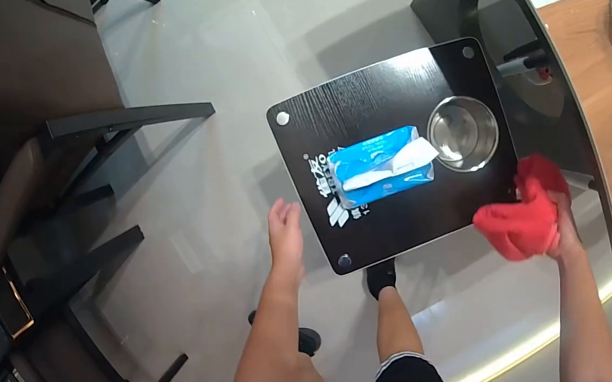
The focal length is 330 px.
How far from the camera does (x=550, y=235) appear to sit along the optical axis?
0.38 m

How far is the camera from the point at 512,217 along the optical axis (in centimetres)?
43.0

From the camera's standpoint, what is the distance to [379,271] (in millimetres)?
1007

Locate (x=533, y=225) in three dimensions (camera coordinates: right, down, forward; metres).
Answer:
(0.336, 0.047, 0.404)

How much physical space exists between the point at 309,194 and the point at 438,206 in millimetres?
229

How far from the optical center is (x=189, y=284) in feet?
4.07

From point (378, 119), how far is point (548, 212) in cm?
31.8

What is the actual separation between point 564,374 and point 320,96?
0.56 m

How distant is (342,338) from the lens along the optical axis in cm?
117.4

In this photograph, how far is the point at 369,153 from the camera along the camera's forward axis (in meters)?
0.53

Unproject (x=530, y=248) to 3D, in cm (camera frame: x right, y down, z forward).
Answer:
(33.5, 8.4, 40.7)

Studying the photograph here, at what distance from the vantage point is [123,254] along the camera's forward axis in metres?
1.25

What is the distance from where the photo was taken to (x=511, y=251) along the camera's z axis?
0.44 m

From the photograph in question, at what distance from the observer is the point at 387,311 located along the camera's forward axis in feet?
2.83

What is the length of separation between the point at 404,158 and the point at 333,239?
205mm

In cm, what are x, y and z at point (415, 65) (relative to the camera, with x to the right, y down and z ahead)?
(17.6, -21.8, 51.1)
